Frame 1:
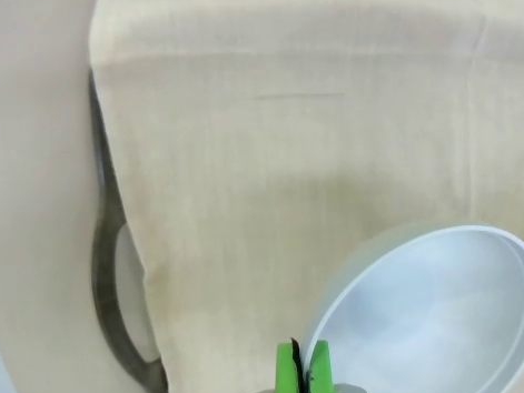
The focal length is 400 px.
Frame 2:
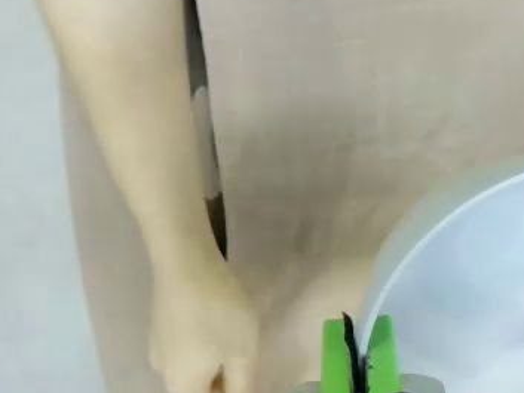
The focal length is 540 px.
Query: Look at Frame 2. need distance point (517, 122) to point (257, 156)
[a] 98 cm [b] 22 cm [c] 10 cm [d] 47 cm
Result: [b]
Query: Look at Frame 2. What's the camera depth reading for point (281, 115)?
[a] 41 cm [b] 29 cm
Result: [a]
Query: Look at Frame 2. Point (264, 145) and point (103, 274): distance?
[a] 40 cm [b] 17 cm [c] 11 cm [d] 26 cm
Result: [b]
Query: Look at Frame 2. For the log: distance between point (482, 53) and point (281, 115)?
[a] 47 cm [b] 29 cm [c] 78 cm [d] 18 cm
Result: [d]
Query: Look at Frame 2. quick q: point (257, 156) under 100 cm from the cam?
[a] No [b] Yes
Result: [b]
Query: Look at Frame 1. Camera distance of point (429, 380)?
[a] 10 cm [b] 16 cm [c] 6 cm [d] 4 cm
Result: [b]
